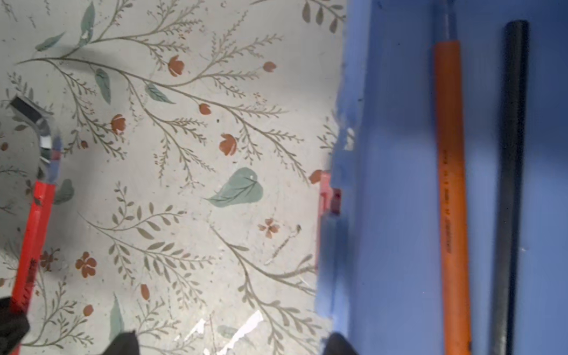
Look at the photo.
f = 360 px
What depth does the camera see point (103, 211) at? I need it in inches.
9.0 inches
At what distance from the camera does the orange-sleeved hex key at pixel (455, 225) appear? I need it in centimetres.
17.7 centimetres
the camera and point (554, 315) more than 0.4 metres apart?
no
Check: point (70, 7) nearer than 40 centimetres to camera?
yes
